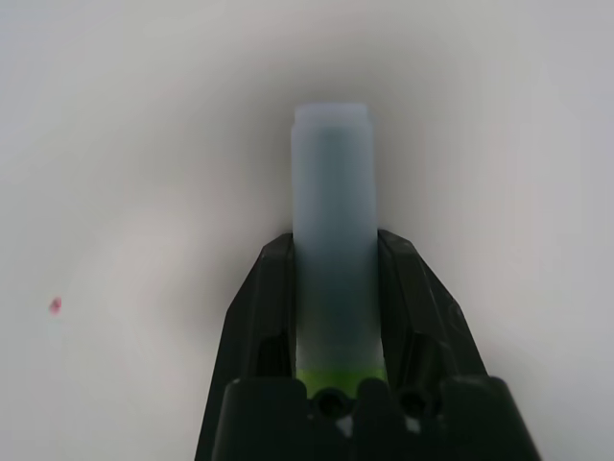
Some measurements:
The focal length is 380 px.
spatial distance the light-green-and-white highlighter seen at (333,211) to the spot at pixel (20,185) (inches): 4
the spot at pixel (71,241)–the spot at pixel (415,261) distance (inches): 4
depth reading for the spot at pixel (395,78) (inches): 5
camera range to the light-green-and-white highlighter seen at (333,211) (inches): 4
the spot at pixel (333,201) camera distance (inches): 4
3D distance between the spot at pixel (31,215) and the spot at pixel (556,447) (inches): 7
